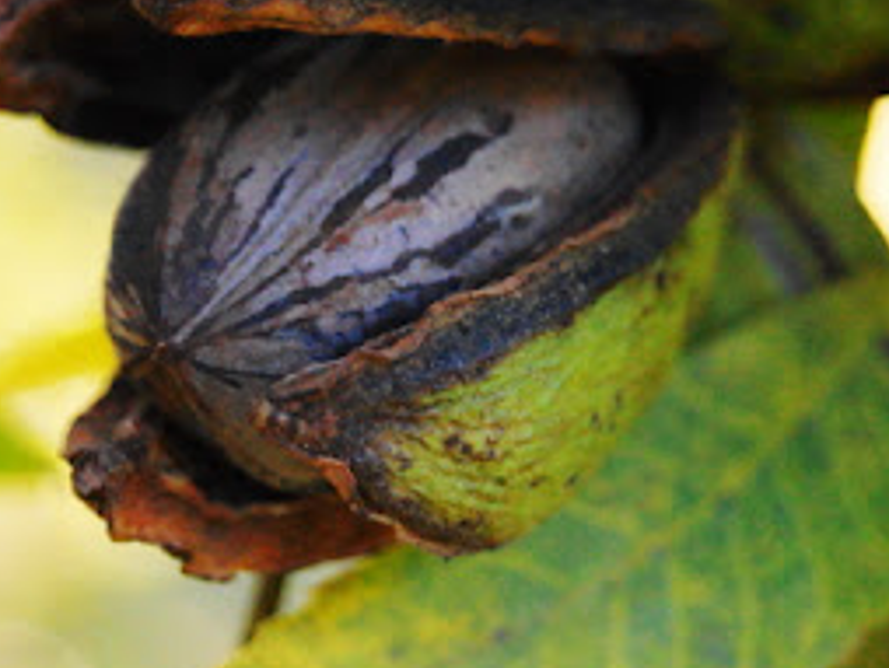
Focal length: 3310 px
how far away is the green leaf near (628, 578) from the camera in this shot
Answer:
About 20.3 centimetres.
